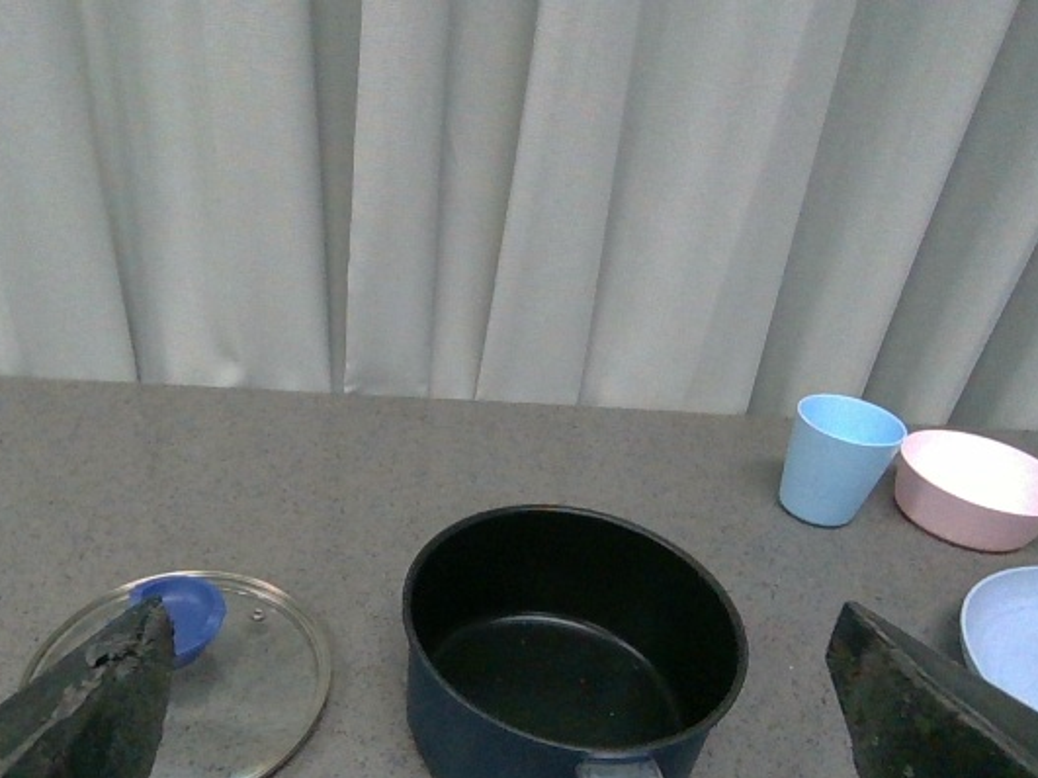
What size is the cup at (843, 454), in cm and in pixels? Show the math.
True size ~ 10.3 cm
Edge pixels: (826, 525), (857, 400)
Apparent size = sqrt((857 - 826)**2 + (525 - 400)**2) = 129 px
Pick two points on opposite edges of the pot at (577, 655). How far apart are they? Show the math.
True size ~ 14.2 cm
Edge pixels: (411, 726), (718, 720)
Apparent size = sqrt((718 - 411)**2 + (726 - 720)**2) = 307 px
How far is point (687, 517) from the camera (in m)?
0.61
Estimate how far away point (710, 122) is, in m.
0.60
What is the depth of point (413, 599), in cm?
39.3
